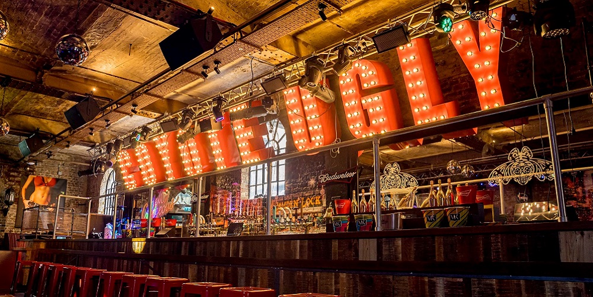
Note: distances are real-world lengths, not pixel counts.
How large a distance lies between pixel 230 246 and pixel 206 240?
1.50ft

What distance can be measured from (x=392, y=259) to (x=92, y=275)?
149 inches

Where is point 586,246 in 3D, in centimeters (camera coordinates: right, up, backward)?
(146, -49, -218)

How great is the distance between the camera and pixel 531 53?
21.3 feet

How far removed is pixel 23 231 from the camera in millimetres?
11516

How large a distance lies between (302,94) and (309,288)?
5.38 m

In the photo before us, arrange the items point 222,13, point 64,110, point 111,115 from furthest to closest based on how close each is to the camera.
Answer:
point 64,110
point 111,115
point 222,13

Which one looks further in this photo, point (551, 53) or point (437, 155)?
point (437, 155)

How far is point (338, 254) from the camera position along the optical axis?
3.31 metres

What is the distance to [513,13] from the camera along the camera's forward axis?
17.0 feet

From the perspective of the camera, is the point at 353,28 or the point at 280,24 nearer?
the point at 280,24

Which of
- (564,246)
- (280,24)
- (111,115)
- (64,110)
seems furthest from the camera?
(64,110)

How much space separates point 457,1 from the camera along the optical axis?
255 inches

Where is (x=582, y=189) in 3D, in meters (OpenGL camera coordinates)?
(7.54, -1.07, -11.43)

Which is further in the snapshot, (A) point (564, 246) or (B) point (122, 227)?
(B) point (122, 227)

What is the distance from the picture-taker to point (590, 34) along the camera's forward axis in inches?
235

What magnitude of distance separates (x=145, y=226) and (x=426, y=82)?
5784 millimetres

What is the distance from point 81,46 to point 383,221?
14.1ft

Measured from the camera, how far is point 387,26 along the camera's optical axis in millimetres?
6621

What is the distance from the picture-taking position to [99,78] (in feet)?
31.6

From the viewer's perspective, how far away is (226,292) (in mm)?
3082

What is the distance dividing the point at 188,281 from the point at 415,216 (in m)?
2.45

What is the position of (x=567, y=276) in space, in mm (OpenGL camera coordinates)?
(1384, -653, -2213)
